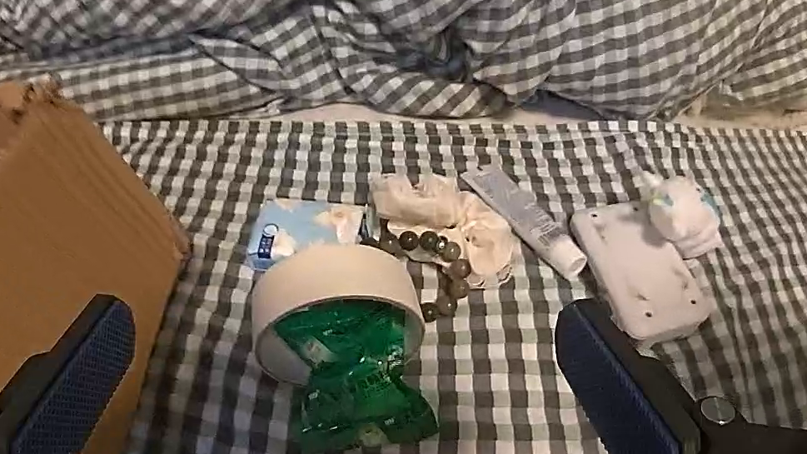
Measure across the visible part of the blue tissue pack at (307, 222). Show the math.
True span ~ 7.2 cm
Edges: (248, 242), (356, 206)
Span in the image = sqrt((356 - 248)**2 + (242 - 206)**2) = 114 px
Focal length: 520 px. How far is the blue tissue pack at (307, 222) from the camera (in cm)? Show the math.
Distance = focal length * true span / span in the image = 520 * 7.2 / 114 = 32.8 cm
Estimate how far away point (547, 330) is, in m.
0.27
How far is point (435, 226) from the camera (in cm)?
31.2
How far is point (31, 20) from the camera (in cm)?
38.6
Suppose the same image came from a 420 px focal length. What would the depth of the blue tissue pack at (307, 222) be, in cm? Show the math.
Distance = focal length * true span / span in the image = 420 * 7.2 / 114 = 26.5 cm
